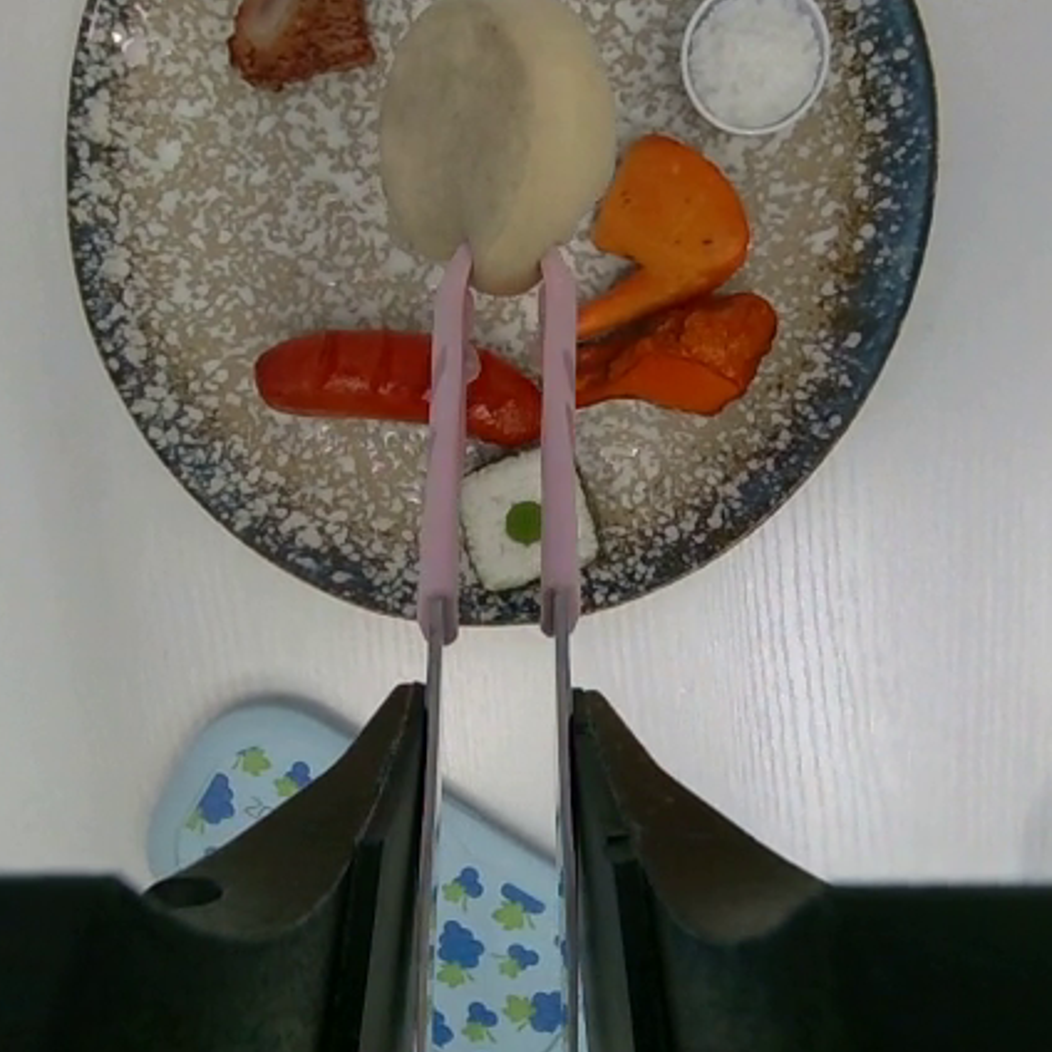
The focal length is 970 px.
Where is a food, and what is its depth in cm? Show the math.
Location: (673, 217)
Edges: (593, 232), (745, 257)
Apparent size = sqrt((745 - 593)**2 + (257 - 232)**2) = 154 px
Physical size ~ 4.7 cm
Depth = focal length * physical size / apparent size = 970 * 4.7 / 154 = 29.6 cm
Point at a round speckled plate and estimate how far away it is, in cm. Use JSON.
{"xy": [227, 199], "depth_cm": 31.9}
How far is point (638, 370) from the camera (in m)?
0.290
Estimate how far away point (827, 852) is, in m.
0.350
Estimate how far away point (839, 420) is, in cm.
30.2
